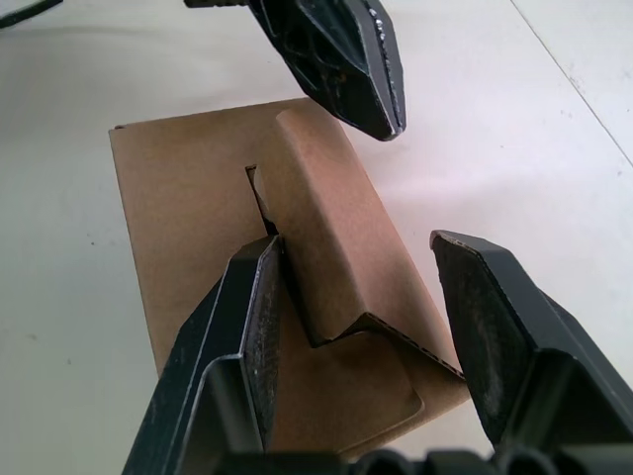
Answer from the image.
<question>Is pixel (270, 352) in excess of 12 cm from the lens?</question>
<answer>No</answer>
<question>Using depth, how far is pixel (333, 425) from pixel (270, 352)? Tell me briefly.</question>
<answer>Estimated: 2.4 cm.</answer>
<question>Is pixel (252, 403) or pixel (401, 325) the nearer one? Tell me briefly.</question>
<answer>Pixel (252, 403) is nearer the lens.</answer>
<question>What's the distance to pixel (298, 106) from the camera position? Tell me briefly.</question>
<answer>Its depth is about 12.0 cm.</answer>
